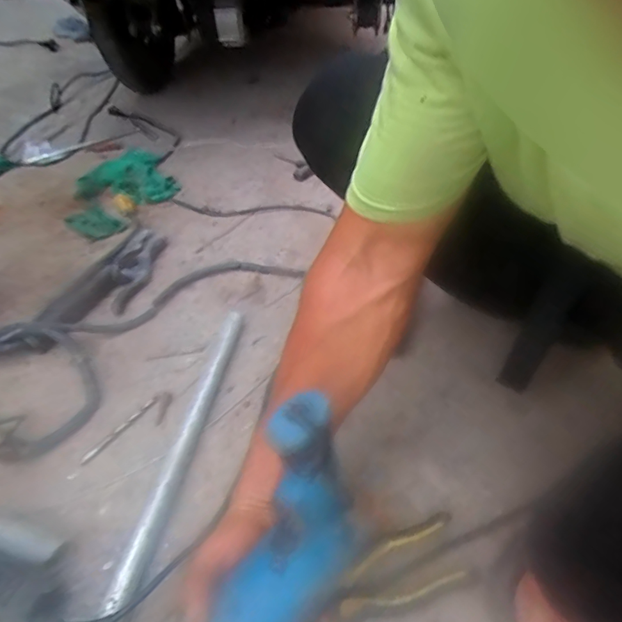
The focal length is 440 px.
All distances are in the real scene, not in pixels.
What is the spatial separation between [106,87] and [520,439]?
1535 millimetres

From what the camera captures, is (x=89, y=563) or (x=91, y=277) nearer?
(x=89, y=563)

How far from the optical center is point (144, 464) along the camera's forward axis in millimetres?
526

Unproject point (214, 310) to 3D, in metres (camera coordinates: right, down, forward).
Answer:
(-0.152, -0.001, 0.700)

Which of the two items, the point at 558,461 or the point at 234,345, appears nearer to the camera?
the point at 558,461

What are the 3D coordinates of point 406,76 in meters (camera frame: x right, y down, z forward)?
(0.057, -0.140, 0.264)

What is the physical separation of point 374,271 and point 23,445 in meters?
0.47

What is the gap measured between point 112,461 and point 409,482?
352 mm

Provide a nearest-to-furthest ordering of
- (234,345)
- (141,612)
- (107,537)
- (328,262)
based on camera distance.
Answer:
(328,262) < (141,612) < (107,537) < (234,345)

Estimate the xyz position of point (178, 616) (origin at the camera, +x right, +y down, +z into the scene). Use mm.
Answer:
(-126, 292, 423)

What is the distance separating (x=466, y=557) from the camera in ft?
1.41

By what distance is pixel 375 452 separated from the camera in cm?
52.0

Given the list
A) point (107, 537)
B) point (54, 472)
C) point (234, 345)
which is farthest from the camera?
point (234, 345)

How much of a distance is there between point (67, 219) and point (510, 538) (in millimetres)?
923

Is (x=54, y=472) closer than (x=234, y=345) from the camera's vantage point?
Yes

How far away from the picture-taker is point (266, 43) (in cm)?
119.8

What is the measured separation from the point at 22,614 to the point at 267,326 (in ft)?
1.36

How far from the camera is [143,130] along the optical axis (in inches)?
45.29

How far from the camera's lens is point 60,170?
1.04m

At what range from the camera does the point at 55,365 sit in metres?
0.65

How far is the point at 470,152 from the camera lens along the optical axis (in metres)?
0.28

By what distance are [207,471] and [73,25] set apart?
169.2 centimetres

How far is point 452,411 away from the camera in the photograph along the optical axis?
0.56 metres
